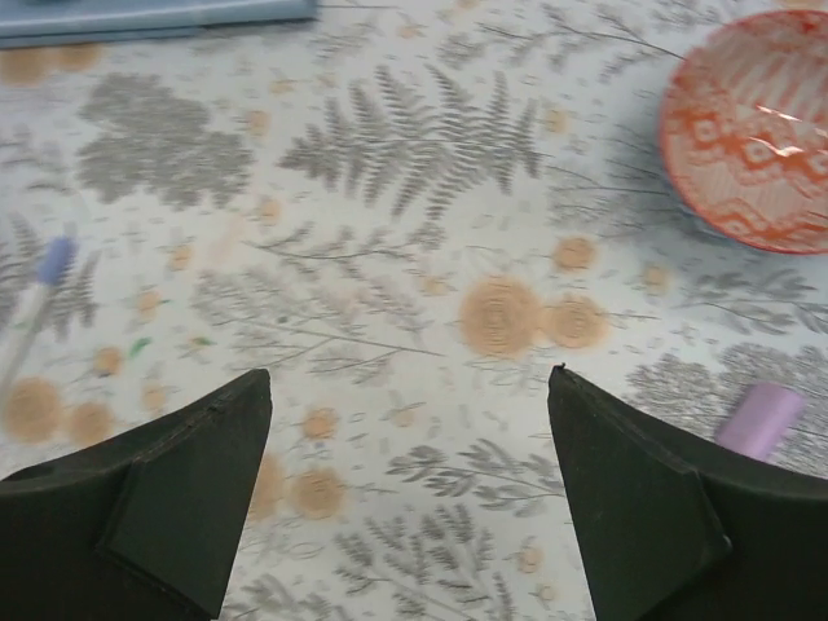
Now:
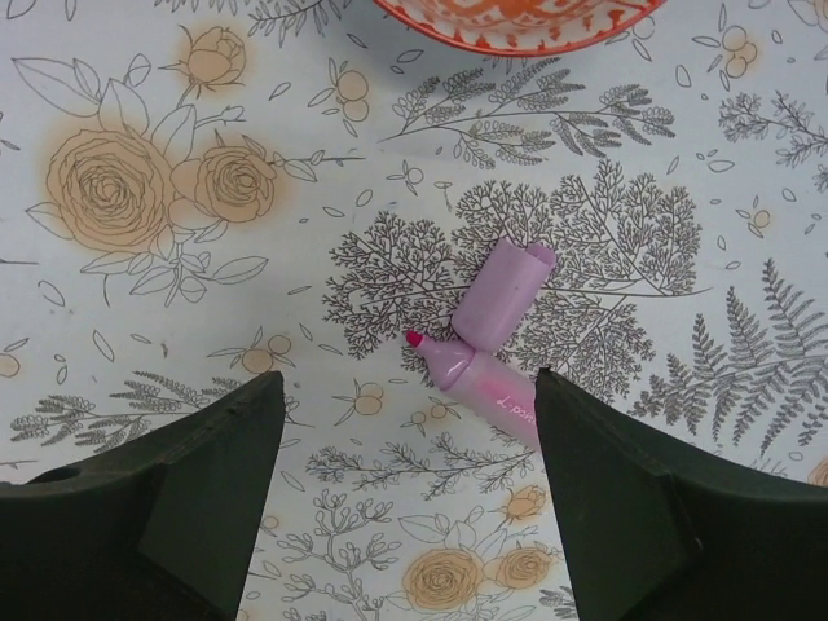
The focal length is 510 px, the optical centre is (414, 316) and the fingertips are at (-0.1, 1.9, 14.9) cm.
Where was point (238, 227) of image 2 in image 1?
[569, 350]
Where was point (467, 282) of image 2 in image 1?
[726, 413]
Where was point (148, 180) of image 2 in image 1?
[520, 315]
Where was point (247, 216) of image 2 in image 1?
[576, 345]
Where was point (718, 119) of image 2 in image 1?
out of view
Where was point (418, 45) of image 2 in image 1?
[698, 256]
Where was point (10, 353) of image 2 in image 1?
[409, 411]
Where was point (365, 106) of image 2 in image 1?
[661, 287]
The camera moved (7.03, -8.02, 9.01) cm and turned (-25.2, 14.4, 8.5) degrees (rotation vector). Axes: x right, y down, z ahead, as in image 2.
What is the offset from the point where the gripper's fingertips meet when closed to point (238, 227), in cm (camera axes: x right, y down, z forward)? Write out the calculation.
Same point in image 1: (569, 350)
Lens distortion: small
Corrected for the turn = (569, 350) rotated by (25.2, -14.4, -8.5) degrees = (427, 104)
Shift in x = 427 - 238 = 189 px
Pixels from centre = 427 - 414 = 13 px
Depth = (focal length · move right - pixels from centre · move ahead) / shift = (510 · 7.03 - 13 · 9.01) / 189 = (3585.3 - 117.13) / 189 = 3468.17 / 189 = 18.4 cm
Right of the camera = (x - centre x) · depth / focal length = (238 - 414) · 18.4 / 510 = -6.3 cm
Down from the camera = (y - centre y) · depth / focal length = (227 - 316) · 18.4 / 510 = -3.2 cm
From the fingertips = (right, down, depth) - fingertips = (-6.3, -3.2, 18.4) - (-0.1, 1.9, 14.9) = (-6.2, -5.1, 3.5) cm
Between the fingers? no
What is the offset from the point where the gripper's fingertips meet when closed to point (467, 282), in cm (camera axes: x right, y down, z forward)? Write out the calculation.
Same point in image 1: (726, 413)
Lens distortion: small
Corrected for the turn = (726, 413) rotated by (25.2, -14.4, -8.5) degrees = (570, 151)
Shift in y = 151 - 282 = -131 px
Pixels from centre = 151 - 316 = -165 px
Depth = (focal length · move down - pixels from centre · move ahead) / shift = (510 · (-8.02) - (-165) · 9.01) / (-131) = (-4090.2 - (-1486.65)) / (-131) = -2603.55 / (-131) = 19.9 cm
Right of the camera = (x - centre x) · depth / focal length = (467 - 414) · 19.9 / 510 = 2.1 cm
Down from the camera = (y - centre y) · depth / focal length = (282 - 316) · 19.9 / 510 = -1.3 cm
From the fingertips = (right, down, depth) - fingertips = (2.1, -1.3, 19.9) - (-0.1, 1.9, 14.9) = (2.2, -3.2, 5.0) cm
Between the fingers? no
